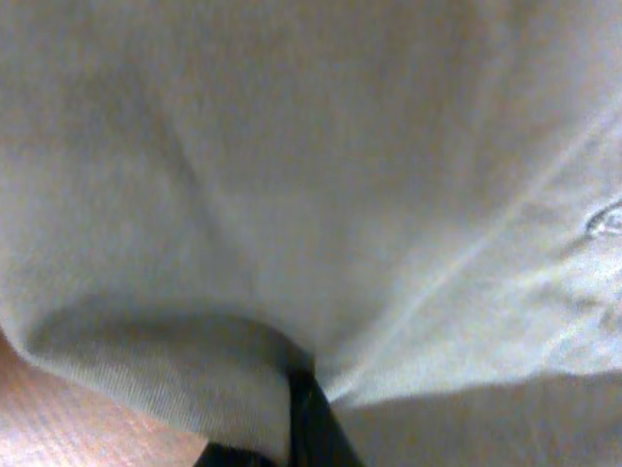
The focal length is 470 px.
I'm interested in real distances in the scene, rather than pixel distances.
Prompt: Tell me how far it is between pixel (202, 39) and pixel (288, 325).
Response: approx. 6.4 centimeters

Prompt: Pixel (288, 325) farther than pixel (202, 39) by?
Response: approx. 2.6 centimeters

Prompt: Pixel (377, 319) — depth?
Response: approx. 12.2 centimeters

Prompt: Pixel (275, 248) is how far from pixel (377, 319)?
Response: approx. 3.6 centimeters

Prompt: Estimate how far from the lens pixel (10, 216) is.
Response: approx. 7.8 centimeters

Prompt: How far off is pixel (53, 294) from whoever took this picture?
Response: approx. 8.3 centimeters

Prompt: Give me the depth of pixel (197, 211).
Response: approx. 9.3 centimeters

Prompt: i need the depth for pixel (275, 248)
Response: approx. 10.3 centimeters

